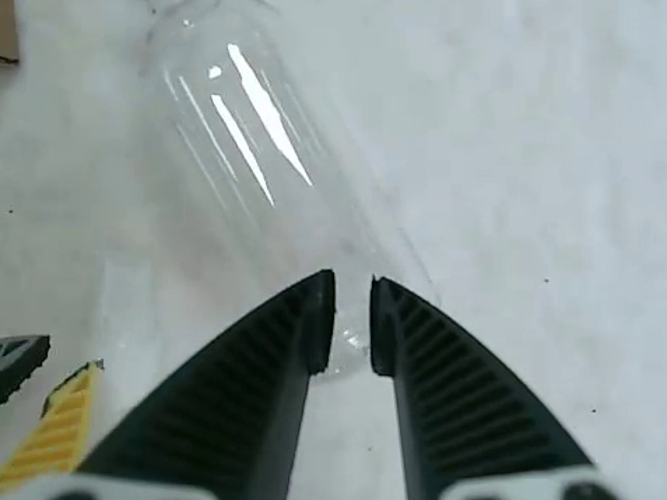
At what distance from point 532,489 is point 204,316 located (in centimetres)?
13.5

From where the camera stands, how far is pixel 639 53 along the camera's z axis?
0.17 metres

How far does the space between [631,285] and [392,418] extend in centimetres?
8.1

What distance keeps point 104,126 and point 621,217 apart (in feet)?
0.51

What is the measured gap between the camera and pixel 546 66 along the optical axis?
0.585 ft

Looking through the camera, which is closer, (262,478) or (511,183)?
(262,478)

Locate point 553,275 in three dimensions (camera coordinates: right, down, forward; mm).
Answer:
(64, 8, 181)

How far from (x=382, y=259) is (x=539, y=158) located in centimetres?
5.5

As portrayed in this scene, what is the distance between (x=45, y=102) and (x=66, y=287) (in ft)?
0.18

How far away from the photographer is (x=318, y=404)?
19.3cm

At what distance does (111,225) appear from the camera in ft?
0.65

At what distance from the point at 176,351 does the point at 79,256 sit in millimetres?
42

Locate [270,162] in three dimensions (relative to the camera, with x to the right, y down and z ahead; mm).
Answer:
(-19, -26, 190)

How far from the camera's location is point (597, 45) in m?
0.18

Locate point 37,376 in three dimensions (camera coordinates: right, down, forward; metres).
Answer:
(-0.090, 0.039, 0.204)

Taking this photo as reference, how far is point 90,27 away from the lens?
19.4cm

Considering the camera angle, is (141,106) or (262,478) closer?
(262,478)

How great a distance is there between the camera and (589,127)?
0.18 m

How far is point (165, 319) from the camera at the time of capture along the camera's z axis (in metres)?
0.20

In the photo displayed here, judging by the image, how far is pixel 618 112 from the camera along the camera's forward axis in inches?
6.96
